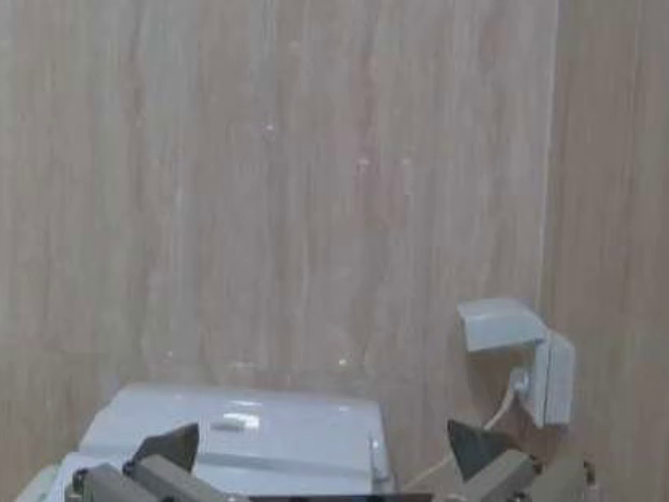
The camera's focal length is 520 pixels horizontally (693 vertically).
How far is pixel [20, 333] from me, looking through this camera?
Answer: Approximately 92.5 cm.
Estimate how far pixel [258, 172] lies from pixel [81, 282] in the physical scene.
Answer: Approximately 35.4 cm.
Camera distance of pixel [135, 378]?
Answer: Approximately 92.1 cm.
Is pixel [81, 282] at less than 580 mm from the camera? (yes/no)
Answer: No.
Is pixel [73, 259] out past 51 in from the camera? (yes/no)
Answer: No.
